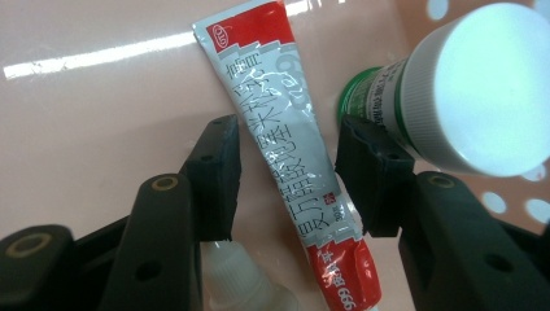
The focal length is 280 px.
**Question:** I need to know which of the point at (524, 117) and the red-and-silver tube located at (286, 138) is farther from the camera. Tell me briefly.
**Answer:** That would be the red-and-silver tube located at (286, 138).

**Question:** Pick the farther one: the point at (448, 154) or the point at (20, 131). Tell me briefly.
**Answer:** The point at (20, 131) sits farther back.

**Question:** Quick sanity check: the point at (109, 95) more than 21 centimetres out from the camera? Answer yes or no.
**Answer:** No.

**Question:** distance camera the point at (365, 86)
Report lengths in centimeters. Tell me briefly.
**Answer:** Roughly 9.3 centimetres.

